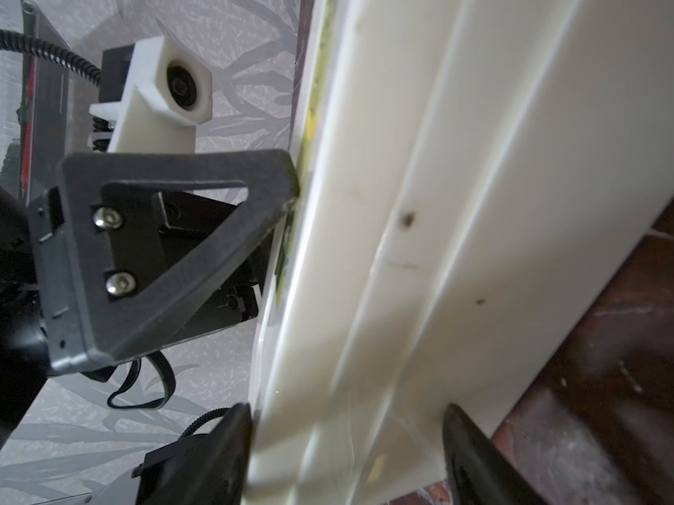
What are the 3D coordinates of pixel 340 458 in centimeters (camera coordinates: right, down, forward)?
(0.1, 6.3, 9.3)

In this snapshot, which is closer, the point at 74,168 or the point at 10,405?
the point at 74,168

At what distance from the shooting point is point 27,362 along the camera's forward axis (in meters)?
0.160

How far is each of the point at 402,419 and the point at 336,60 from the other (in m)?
0.093

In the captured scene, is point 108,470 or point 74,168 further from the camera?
point 108,470

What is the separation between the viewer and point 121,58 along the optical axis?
14.5 centimetres

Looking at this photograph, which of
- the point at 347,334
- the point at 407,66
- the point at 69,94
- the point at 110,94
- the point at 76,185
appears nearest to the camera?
the point at 407,66

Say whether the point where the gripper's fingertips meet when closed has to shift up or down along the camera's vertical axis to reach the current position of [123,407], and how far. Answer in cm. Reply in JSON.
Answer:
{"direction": "down", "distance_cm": 21.4}

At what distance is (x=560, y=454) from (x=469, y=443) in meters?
0.048

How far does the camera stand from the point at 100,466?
0.529 meters

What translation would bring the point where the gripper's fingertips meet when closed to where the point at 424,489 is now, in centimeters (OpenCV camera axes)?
(4.2, 6.0, 4.6)

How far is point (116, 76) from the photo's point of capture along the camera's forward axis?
145 millimetres

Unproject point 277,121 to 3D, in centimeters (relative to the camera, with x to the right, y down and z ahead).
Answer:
(-11.6, -24.0, 56.5)

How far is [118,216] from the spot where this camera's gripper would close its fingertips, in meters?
0.100

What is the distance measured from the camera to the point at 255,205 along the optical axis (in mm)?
87

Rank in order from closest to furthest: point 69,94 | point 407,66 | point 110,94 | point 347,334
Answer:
1. point 407,66
2. point 347,334
3. point 110,94
4. point 69,94

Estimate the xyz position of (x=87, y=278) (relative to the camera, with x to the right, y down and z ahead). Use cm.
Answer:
(-7.8, 0.8, 9.1)

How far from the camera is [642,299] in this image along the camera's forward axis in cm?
7.8

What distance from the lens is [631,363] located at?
0.079m

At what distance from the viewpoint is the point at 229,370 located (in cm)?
59.5

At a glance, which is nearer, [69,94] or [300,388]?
[300,388]

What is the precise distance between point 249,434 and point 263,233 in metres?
0.058

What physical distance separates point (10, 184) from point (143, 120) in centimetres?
42.8

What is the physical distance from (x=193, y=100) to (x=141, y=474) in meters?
0.300

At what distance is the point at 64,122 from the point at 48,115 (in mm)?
22

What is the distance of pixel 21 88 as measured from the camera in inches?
15.47

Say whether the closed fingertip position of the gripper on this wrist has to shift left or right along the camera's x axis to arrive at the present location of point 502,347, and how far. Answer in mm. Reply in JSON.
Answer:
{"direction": "right", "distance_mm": 49}
